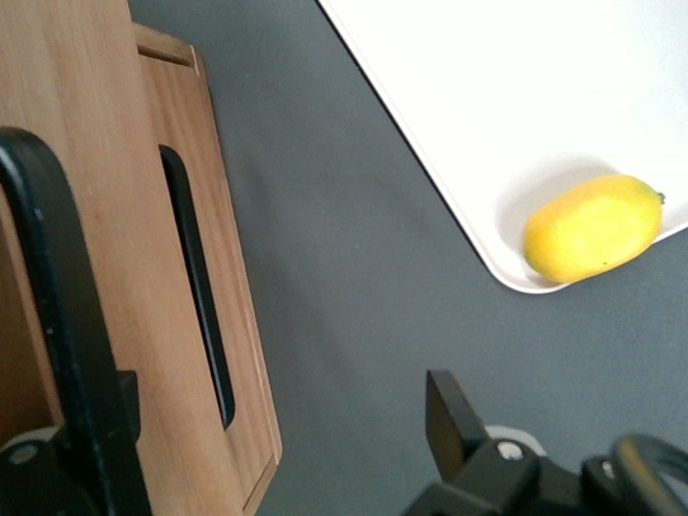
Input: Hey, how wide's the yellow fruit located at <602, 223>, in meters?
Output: Approximately 0.051 meters.
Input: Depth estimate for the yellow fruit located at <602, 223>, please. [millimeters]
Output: Approximately 281 millimeters.
